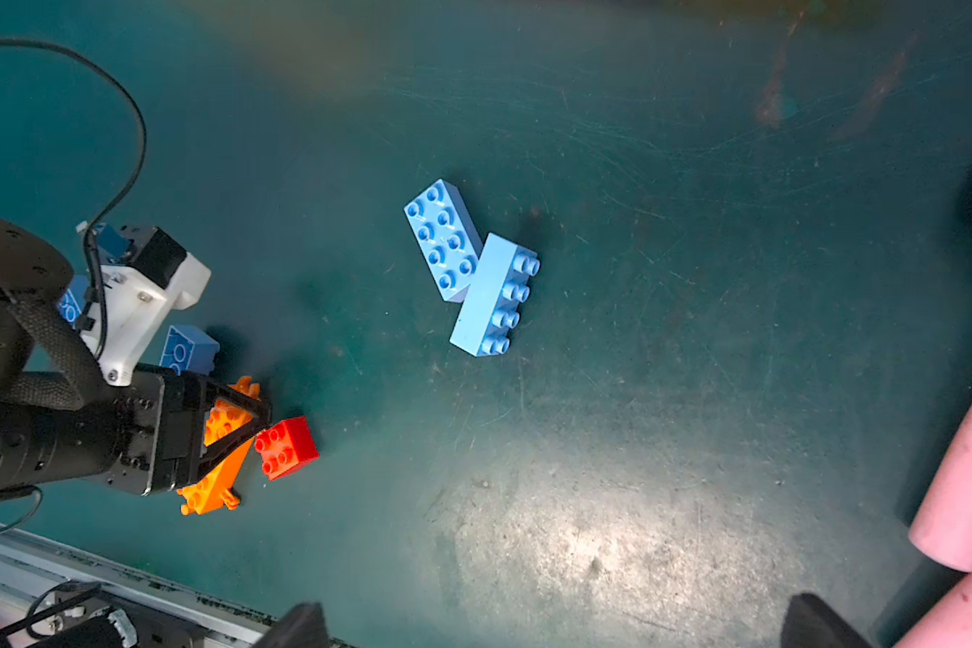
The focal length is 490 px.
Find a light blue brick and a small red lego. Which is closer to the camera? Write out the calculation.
Light blue brick: pixel (497, 293), depth ≈ 27.3 cm
Small red lego: pixel (284, 444), depth ≈ 35.4 cm
Comparison: 27.3 < 35.4
Closer to the camera: light blue brick
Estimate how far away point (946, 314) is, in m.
0.23
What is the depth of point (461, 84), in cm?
31.4
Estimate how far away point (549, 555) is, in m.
0.30
